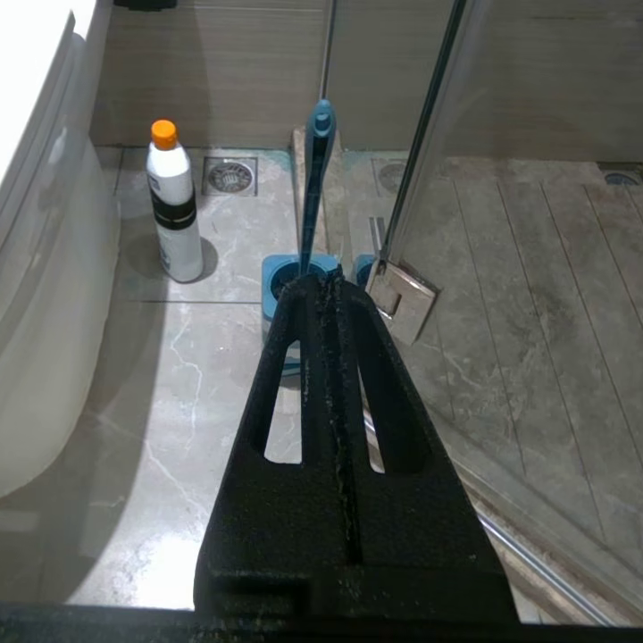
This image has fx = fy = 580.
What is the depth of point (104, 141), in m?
1.098
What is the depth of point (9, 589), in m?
0.694
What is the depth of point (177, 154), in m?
0.757
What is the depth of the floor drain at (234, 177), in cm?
107.2
